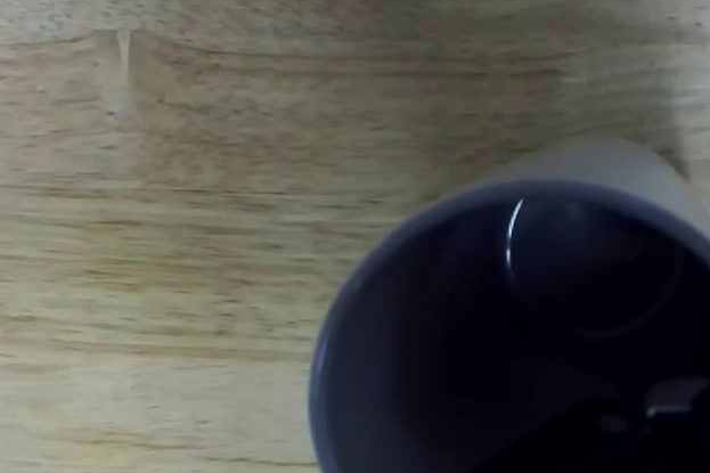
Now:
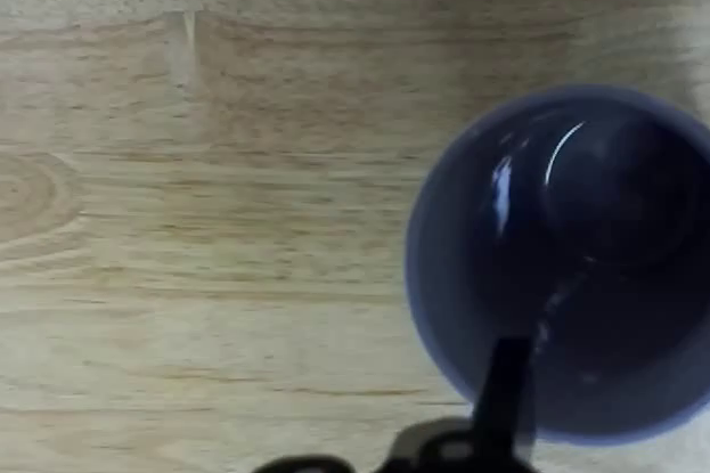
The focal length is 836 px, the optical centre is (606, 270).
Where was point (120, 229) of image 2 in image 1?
[34, 273]
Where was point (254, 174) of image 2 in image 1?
[193, 216]
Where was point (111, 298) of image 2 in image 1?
[20, 351]
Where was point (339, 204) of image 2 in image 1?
[289, 252]
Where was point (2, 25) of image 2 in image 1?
out of view
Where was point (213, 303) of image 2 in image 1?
[140, 360]
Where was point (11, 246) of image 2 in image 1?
out of view
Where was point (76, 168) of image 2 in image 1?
out of view
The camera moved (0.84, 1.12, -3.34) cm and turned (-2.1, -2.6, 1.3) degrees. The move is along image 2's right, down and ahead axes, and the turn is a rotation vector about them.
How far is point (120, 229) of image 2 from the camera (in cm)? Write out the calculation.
In image 1: (34, 273)
Lens distortion: small
With the camera's turn undone = (34, 273) rotated by (2.1, 2.6, -1.3) degrees = (88, 255)
Disparity in x = 88 - 120 = -32 px
Pixels from centre = 88 - 606 = -518 px
Depth = (focal length * move right - pixels from centre * move ahead) / disparity = (836 * 0.84 - (-518) * (-3.34)) / (-32) = (702.24 - 1730.12) / (-32) = -1027.88 / (-32) = 32.1 cm
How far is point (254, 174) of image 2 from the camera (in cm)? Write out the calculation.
In image 1: (193, 216)
Lens distortion: small
With the camera's turn undone = (193, 216) rotated by (2.1, 2.6, -1.3) degrees = (237, 195)
Disparity in y = 195 - 174 = 21 px
Pixels from centre = 195 - 270 = -75 px
Depth = (focal length * move down - pixels from centre * move ahead) / disparity = (836 * 1.12 - (-75) * (-3.34)) / 21 = (936.32 - 250.5) / 21 = 685.82 / 21 = 32.7 cm
